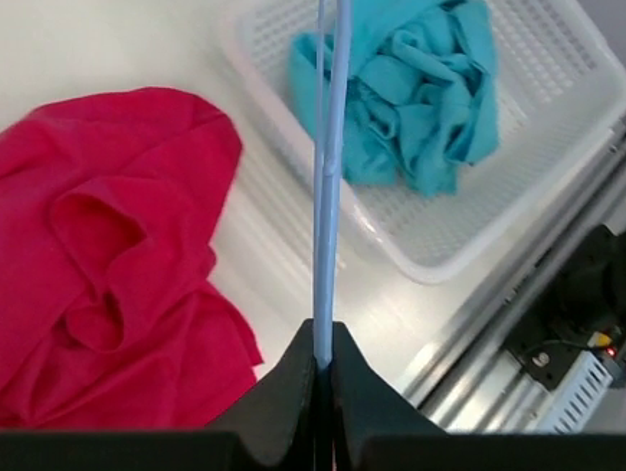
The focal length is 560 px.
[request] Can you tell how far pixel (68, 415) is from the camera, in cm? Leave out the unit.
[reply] 37.0
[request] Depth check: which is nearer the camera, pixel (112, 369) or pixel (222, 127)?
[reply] pixel (112, 369)
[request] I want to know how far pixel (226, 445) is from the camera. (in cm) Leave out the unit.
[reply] 3.5
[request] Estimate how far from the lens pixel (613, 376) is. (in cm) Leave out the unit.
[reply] 56.3
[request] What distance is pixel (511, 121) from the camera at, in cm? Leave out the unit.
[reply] 61.5
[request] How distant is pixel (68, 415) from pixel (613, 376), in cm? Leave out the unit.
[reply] 51.4
